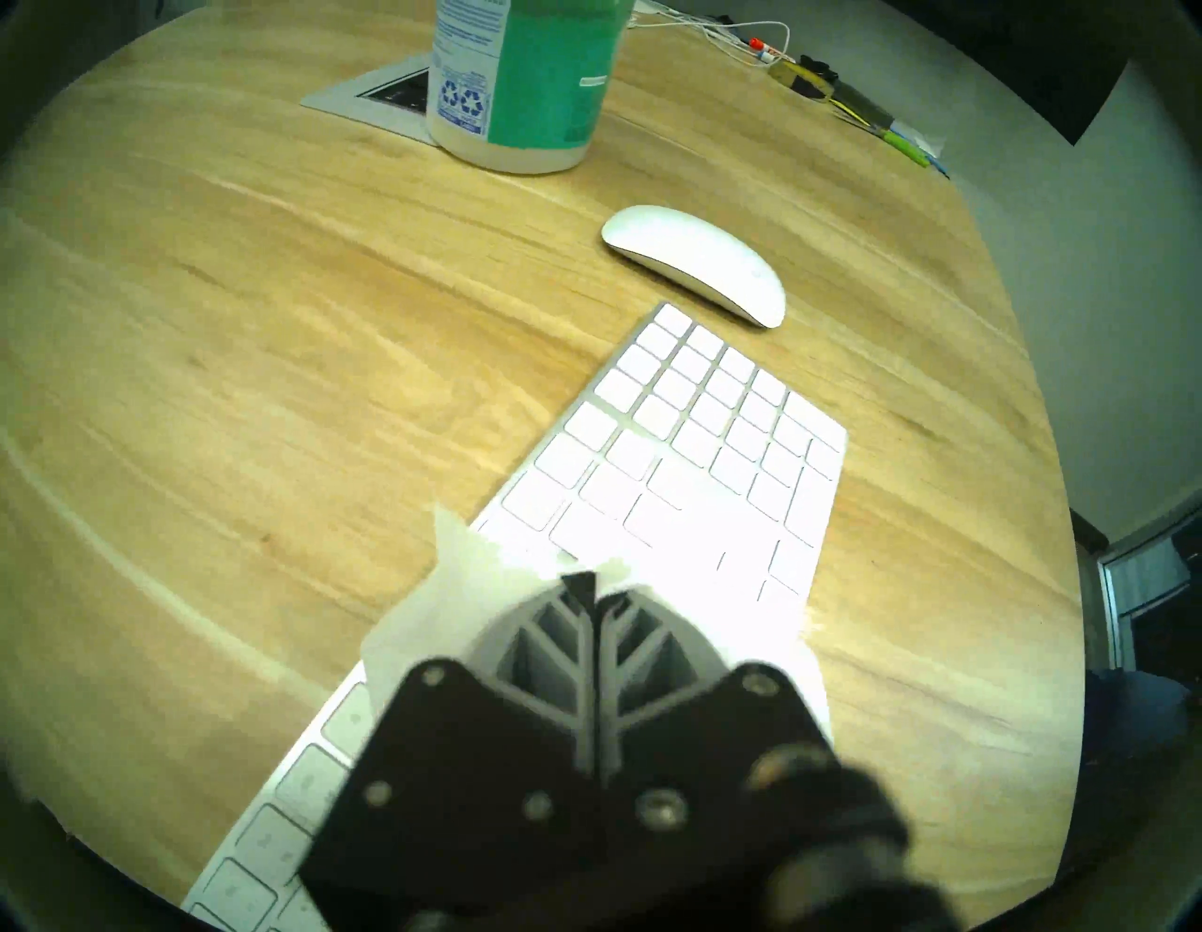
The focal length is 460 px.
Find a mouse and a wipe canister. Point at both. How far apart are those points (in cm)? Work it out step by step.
Mouse: at (698, 261), depth ~ 23.5 cm
Wipe canister: at (528, 85), depth ~ 21.5 cm
Difference in the image plane ~ 12.8 cm
Depth difference = 23.5 - 21.5 = 2.0 cm
Distance = sqrt(difference in the image plane**2 + depth difference**2) = sqrt(12.8**2 + 2.0**2) = 13.0 cm
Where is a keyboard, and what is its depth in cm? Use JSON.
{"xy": [702, 447], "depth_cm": 18.4}
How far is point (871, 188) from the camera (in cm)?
45.5
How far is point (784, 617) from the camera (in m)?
0.16
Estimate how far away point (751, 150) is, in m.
0.40
